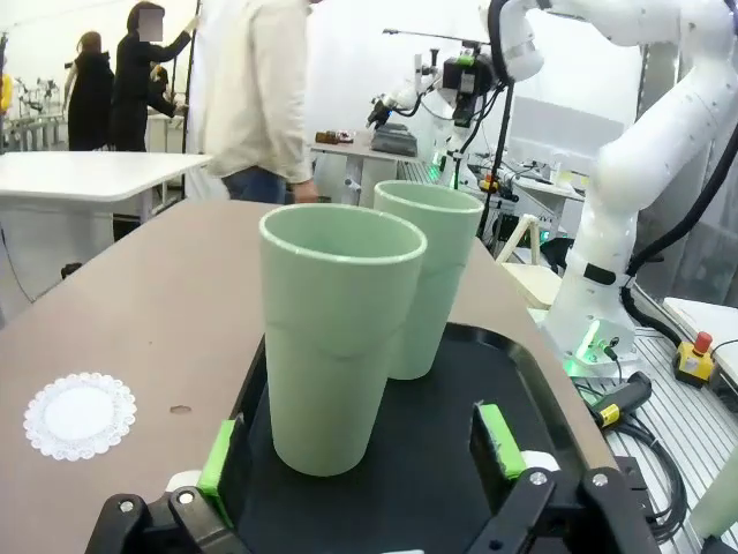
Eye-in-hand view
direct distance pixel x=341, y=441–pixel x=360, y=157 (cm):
175.6
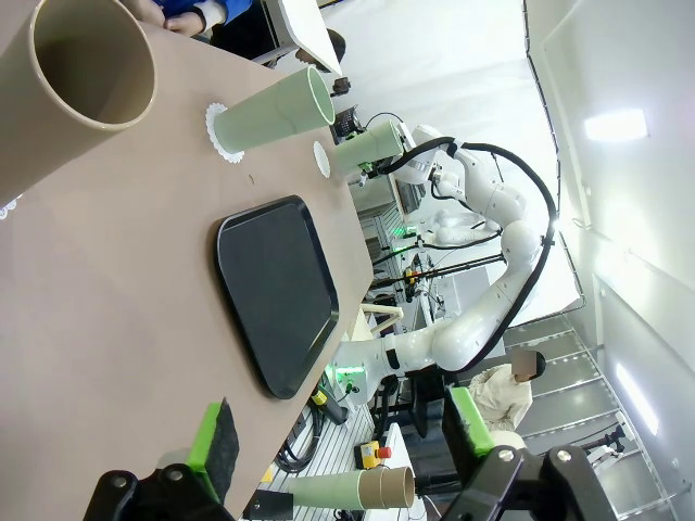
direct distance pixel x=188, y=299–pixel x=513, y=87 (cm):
310.6
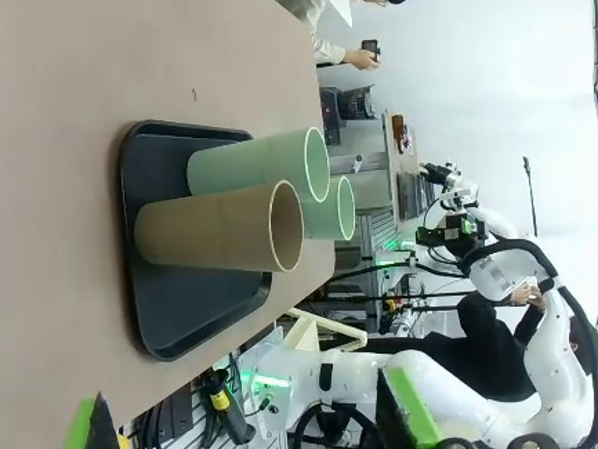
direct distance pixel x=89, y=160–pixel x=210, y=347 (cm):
30.6
